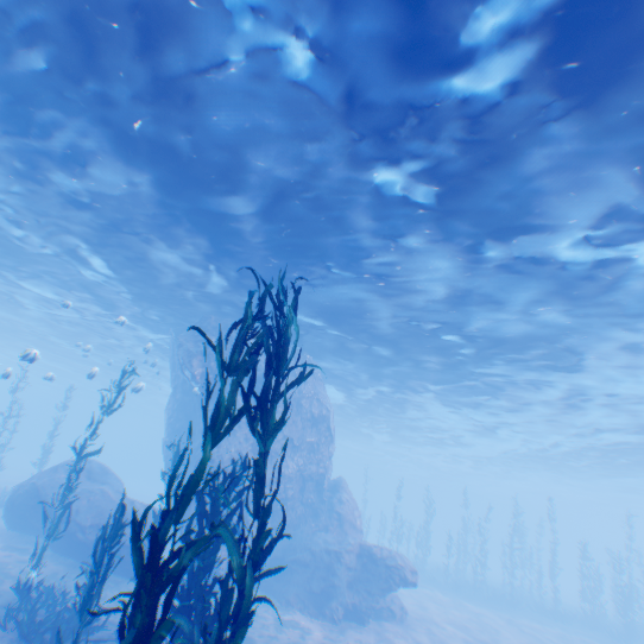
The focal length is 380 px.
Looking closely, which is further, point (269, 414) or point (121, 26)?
point (121, 26)

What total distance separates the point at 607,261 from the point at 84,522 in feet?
69.9

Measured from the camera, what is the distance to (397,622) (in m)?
17.7

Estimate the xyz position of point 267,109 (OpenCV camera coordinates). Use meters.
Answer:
(-1.30, -4.99, 9.05)

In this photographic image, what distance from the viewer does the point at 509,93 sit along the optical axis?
788 cm

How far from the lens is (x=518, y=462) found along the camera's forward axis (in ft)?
146

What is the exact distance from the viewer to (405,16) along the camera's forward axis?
696 cm

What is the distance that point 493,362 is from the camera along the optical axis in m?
20.1

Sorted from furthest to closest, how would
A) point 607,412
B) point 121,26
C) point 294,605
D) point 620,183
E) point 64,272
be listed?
point 607,412, point 64,272, point 294,605, point 620,183, point 121,26

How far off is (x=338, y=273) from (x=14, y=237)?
15431 millimetres

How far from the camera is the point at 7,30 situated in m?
8.29

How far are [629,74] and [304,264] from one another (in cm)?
1001

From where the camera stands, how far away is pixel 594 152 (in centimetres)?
872

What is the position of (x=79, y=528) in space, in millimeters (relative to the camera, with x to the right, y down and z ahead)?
(-10238, 8689, 15172)

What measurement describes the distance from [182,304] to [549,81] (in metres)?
18.3

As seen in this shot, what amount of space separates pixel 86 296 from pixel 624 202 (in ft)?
83.1

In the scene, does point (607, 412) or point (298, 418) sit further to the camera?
point (607, 412)

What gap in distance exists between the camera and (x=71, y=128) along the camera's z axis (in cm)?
1059

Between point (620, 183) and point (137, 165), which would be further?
point (137, 165)

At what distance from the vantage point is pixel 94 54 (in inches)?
334

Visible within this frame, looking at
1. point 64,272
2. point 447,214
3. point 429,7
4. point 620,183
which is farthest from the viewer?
point 64,272

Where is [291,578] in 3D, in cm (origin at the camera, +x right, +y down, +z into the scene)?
(-149, 1232, 1789)

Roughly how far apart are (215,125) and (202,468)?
873cm
